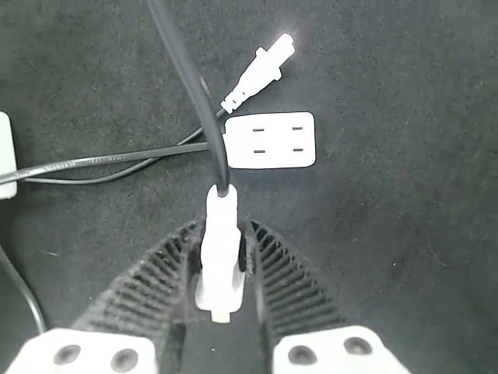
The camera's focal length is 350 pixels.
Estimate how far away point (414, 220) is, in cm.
21.1
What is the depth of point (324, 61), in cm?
21.2
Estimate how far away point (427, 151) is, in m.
0.21
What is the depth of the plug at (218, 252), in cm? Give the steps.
Real size ≈ 1.3 cm
Opposite edges: (200, 250), (239, 255)
Size in pixels = √((239 − 200)² + (255 − 250)²) = 39 px
Depth = focal length × real size / size in pixels = 350 × 1.3 / 39 = 11.7 cm
